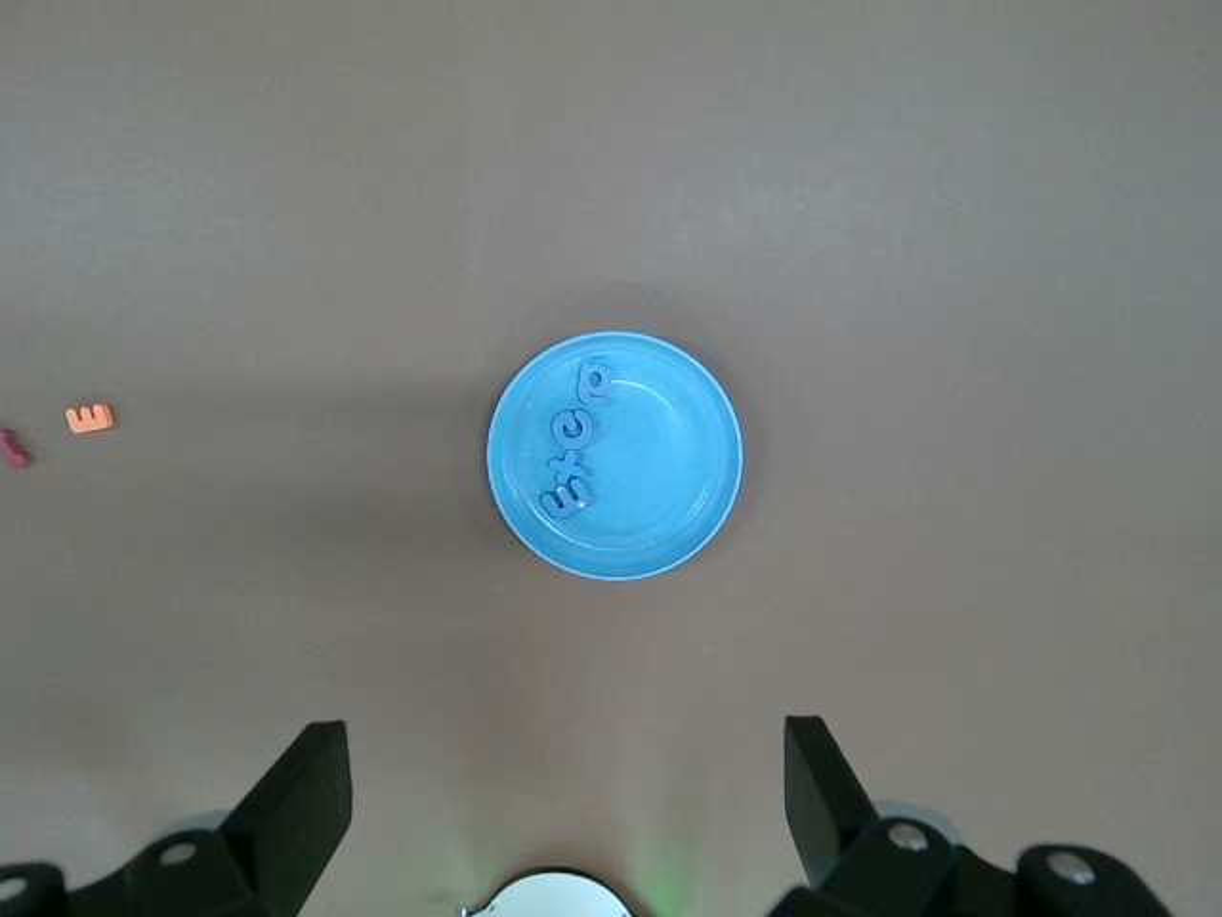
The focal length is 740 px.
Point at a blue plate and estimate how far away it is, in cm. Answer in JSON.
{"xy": [613, 438], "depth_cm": 58.9}
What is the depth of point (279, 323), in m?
0.581
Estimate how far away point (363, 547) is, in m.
0.622
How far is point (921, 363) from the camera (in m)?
0.572
